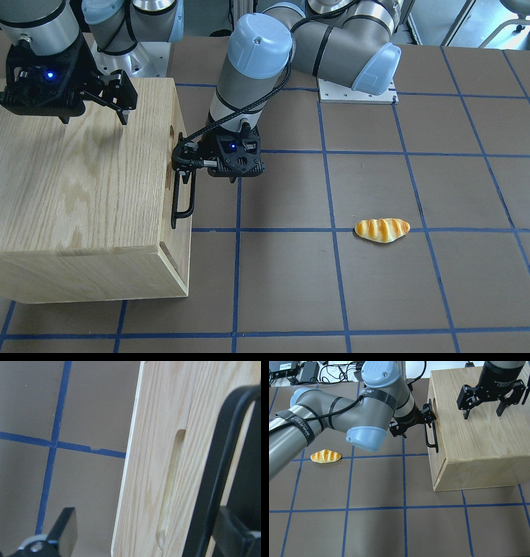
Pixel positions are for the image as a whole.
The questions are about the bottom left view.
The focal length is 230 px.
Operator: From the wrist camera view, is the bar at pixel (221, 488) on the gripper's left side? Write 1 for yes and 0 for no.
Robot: 0
